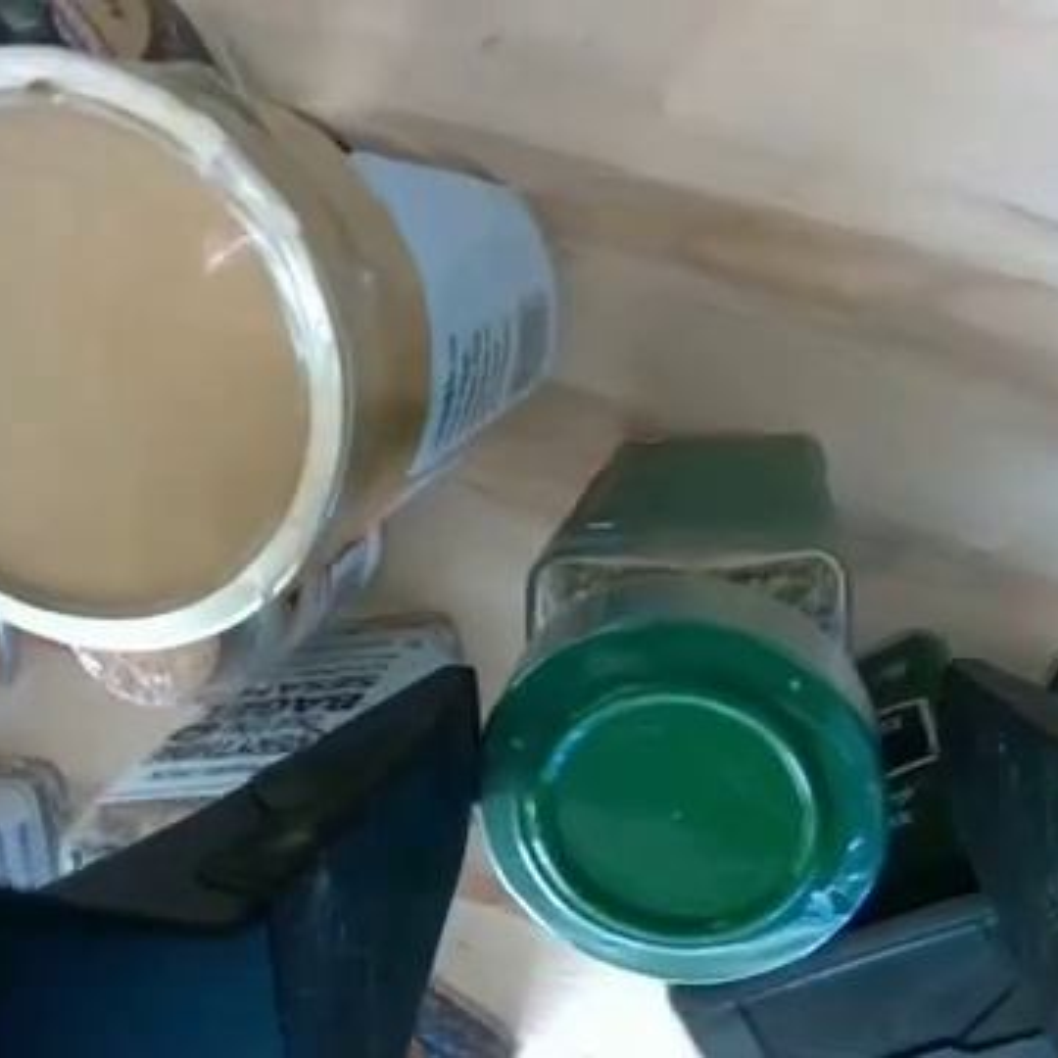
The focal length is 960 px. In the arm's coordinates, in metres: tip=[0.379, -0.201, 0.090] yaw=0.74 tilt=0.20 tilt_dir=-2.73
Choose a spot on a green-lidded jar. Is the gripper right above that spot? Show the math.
Green-lidded jar: at (683, 780)
Going straight down, the gripper lands at: (718, 702)
Gap right in the picture ≈ -0.001 m
Gap up in the picture ≈ 0.000 m
Picture right, in the arm's axes = (cos(yaw), sin(yaw)) = (cos(0.74), sin(0.74)) = (0.738, 0.674)
Picture up, in the arm's axes = (-sin(yaw), cos(yaw)) = (-0.674, 0.738)
Move = gap right × picture right + gap up × picture up = -0.001 × (0.738, 0.674) + 0.000 × (-0.674, 0.738) = (-0.001, -0.001) m
Goal = tip + move = (0.379, -0.201) + (-0.001, -0.001) = (0.378, -0.202) m
Length of the move = √((-0.001)² + (-0.001)²) = 0.001 m
Lined up (within 0.02 m)? 0.001 < 0.02, so yes
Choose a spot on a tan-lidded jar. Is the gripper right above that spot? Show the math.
Tan-lidded jar: at (69, 351)
Going straight down, the gripper lands at: (718, 702)
Gap right in the picture ≈ -0.061 m
Gap up in the picture ≈ 0.040 m
Picture right, in the arm's axes = (cos(yaw), sin(yaw)) = (cos(0.74), sin(0.74)) = (0.738, 0.674)
Picture up, in the arm's axes = (-sin(yaw), cos(yaw)) = (-0.674, 0.738)
Move = gap right × picture right + gap up × picture up = -0.061 × (0.738, 0.674) + 0.040 × (-0.674, 0.738) = (-0.072, -0.012) m
Goal = tip + move = (0.379, -0.201) + (-0.072, -0.012) = (0.307, -0.213) m
Length of the move = √((-0.072)² + (-0.012)²) = 0.073 m
Lined up (within 0.02 m)? 0.073 ≥ 0.02, so no
